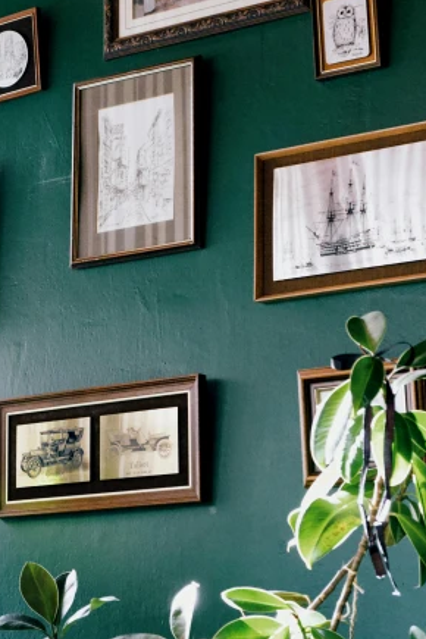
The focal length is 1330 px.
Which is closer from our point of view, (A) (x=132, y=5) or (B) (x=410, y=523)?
(B) (x=410, y=523)

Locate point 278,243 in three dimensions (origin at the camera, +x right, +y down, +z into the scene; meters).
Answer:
(0.14, -0.17, 2.93)

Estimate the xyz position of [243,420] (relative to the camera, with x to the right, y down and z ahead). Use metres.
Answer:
(0.07, 0.22, 2.94)

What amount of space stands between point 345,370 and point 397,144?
1.64 ft

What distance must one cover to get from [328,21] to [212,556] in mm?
1205

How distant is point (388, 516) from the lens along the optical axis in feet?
7.26

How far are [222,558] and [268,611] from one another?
13.1 inches

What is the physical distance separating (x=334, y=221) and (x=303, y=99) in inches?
12.2

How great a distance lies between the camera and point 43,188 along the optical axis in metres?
3.31

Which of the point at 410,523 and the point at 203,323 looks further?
the point at 203,323

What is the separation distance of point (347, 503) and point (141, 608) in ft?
2.67

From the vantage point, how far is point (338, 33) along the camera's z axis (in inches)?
115

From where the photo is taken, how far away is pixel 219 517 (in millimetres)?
2927

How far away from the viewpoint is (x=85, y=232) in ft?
10.5

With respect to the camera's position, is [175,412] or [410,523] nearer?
[410,523]

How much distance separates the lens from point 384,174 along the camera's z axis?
2829mm

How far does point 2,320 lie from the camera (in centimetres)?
331

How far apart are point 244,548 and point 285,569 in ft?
0.34

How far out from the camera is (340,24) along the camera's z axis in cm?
292

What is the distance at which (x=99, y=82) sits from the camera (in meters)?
3.24

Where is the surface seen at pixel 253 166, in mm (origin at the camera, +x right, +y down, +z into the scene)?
(92, -348, 3017)
